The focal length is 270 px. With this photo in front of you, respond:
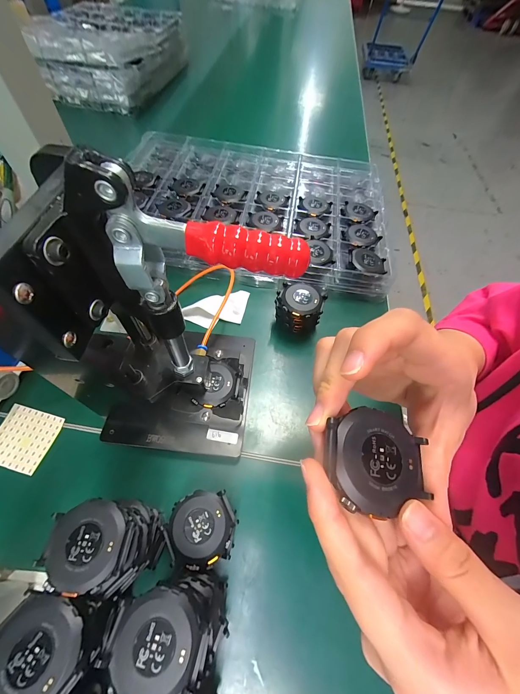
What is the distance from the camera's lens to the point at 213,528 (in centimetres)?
21.1

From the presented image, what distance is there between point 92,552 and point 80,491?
0.353 ft

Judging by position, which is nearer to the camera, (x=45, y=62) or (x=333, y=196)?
(x=333, y=196)

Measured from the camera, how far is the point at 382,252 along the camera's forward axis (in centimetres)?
39.5

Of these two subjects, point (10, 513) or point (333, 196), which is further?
point (333, 196)

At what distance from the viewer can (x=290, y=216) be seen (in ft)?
1.42

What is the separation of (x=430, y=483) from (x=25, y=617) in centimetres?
23.3

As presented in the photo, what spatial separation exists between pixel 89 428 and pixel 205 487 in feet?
0.44

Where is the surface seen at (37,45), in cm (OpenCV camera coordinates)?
(-45.1, -61.3, 55.4)

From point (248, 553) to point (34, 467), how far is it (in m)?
0.22

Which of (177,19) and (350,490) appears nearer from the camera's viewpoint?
(350,490)

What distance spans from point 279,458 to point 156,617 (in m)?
0.15

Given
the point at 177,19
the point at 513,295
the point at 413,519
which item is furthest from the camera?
the point at 177,19

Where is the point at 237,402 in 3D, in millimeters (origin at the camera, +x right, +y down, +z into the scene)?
(-23, 55, 273)

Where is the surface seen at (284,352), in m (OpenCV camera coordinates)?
(0.031, 0.007, 0.344)

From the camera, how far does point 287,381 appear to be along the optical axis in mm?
324

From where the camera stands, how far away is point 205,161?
0.51 m

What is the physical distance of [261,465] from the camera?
27.3 centimetres

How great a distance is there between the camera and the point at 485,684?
0.09 metres

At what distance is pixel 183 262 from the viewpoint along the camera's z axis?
386 mm

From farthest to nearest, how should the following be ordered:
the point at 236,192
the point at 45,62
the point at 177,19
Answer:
the point at 177,19, the point at 45,62, the point at 236,192

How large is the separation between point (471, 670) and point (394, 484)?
59 millimetres

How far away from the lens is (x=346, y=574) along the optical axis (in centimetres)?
10.4
